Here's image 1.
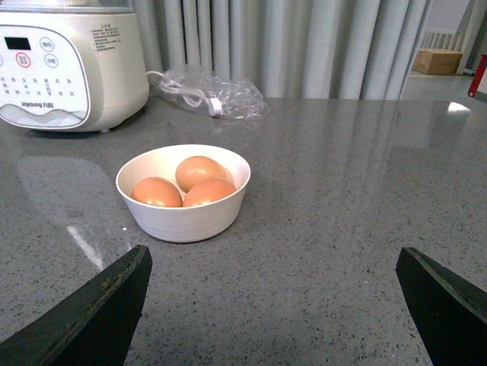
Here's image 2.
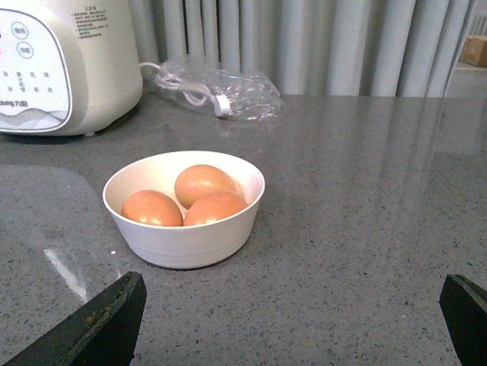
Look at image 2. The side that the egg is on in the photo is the left.
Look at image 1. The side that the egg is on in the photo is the left.
